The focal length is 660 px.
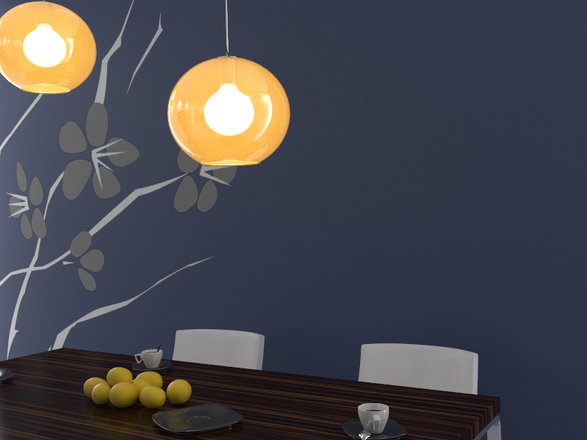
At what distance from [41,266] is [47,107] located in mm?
1143

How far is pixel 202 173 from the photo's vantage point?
3914mm

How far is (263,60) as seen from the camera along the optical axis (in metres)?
3.68

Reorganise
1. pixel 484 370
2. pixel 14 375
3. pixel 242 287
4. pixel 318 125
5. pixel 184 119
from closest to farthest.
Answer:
pixel 184 119 < pixel 14 375 < pixel 484 370 < pixel 318 125 < pixel 242 287

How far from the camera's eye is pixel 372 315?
11.0ft

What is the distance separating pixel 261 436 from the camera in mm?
1754

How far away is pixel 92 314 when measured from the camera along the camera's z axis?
4419 millimetres

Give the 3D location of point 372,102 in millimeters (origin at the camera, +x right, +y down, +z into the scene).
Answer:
(402, -599, 3335)

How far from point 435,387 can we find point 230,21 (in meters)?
2.34

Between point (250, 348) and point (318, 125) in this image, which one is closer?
point (250, 348)

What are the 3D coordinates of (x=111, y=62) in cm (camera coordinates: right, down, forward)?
(-121, -105, 431)

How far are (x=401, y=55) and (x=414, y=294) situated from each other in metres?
1.19

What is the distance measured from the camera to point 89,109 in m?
4.42

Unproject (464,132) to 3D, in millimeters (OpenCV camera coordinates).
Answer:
(807, -414, 3091)

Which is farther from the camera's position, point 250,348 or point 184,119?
point 250,348

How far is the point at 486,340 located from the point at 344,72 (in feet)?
4.97

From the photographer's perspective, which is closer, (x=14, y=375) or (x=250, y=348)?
(x=14, y=375)

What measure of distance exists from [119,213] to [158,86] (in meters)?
0.87

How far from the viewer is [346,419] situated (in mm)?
1884

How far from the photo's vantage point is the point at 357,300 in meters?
3.39

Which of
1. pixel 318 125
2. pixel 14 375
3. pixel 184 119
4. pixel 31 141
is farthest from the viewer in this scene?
pixel 31 141

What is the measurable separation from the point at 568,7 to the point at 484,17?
1.19ft

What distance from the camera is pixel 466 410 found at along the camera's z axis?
6.35 feet
